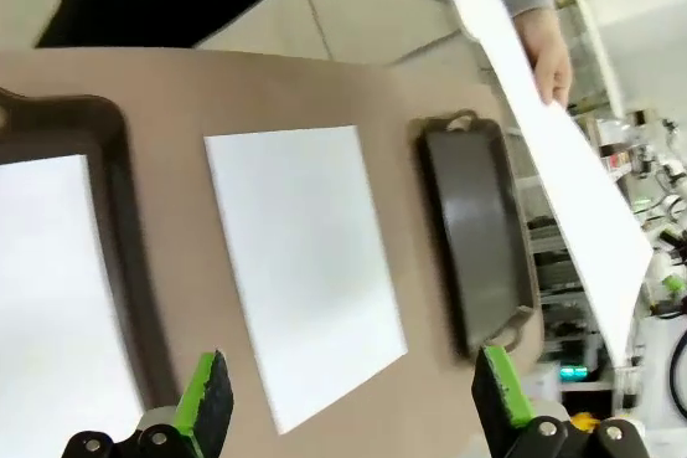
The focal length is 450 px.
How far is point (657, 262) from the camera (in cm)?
188.3
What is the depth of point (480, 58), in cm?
322.6
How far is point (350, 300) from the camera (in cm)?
50.3
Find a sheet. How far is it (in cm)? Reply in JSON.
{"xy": [294, 196], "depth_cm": 46.6}
